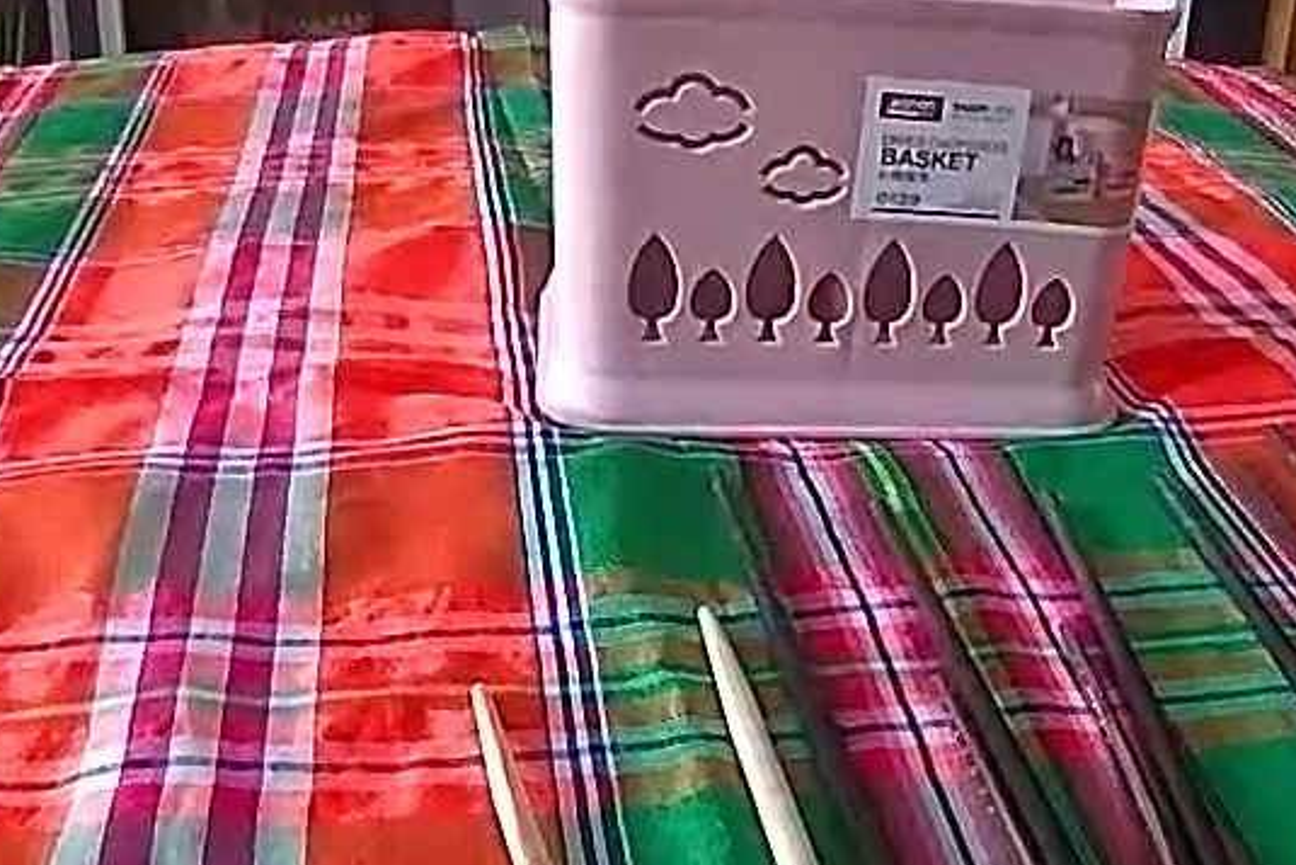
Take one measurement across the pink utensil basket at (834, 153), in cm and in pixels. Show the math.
Real span ~ 13.9 cm
Edge pixels: (555, 123), (1151, 123)
Span in the image = 1151 - 555 = 596 px
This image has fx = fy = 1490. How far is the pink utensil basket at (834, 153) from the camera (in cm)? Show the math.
Depth = focal length * real span / span in the image = 1490 * 13.9 / 596 = 34.8 cm
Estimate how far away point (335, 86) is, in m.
0.595
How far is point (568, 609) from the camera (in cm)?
29.4
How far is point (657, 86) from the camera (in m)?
0.320
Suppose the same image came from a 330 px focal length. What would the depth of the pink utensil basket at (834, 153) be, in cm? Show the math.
Depth = focal length * real span / span in the image = 330 * 13.9 / 596 = 7.7 cm
